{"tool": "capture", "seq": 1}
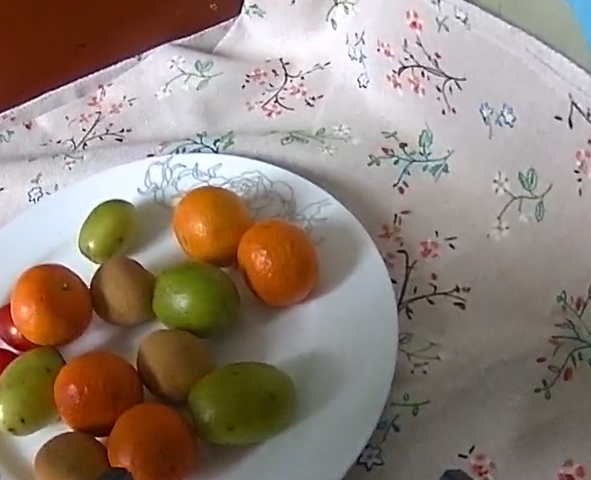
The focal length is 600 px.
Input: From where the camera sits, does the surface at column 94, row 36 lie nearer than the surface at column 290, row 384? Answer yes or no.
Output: No
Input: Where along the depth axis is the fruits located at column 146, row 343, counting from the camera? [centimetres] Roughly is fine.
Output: 21
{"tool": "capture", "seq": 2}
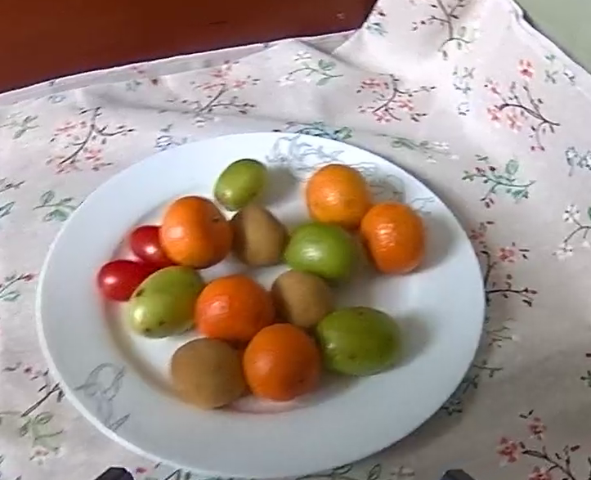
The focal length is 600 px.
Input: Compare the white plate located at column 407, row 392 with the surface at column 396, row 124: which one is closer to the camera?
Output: white plate located at column 407, row 392
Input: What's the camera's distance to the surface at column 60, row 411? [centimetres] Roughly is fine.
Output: 24
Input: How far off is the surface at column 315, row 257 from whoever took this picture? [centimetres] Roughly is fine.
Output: 27
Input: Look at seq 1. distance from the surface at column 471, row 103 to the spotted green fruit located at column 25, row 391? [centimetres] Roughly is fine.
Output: 22
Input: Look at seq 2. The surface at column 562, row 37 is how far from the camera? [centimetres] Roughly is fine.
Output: 30
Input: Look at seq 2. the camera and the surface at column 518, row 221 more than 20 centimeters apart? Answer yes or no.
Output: Yes
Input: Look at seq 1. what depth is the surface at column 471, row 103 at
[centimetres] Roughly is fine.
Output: 26
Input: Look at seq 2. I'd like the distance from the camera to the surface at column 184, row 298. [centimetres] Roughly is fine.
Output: 25
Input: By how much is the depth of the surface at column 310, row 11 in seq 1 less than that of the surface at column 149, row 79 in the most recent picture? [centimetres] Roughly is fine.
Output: 7
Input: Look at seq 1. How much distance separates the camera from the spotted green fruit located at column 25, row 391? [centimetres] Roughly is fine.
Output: 20
